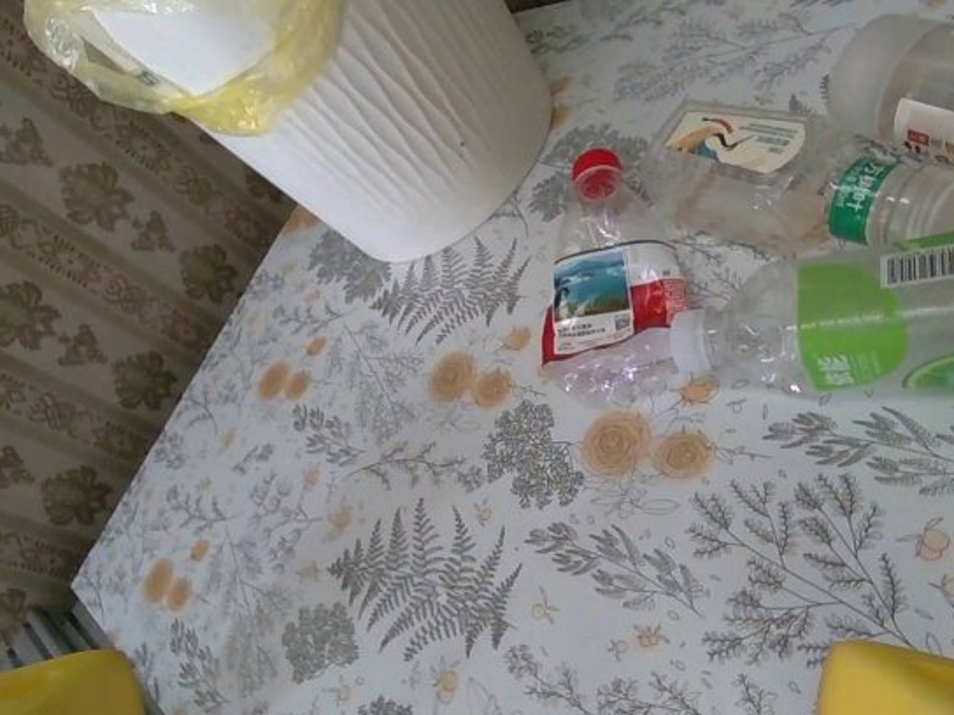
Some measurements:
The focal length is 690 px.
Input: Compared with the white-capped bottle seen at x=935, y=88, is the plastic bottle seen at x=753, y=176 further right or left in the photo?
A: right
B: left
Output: B: left
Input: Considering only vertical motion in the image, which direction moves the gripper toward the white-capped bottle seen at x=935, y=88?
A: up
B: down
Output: A: up
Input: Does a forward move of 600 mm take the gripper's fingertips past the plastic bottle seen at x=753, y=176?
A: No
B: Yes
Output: B: Yes
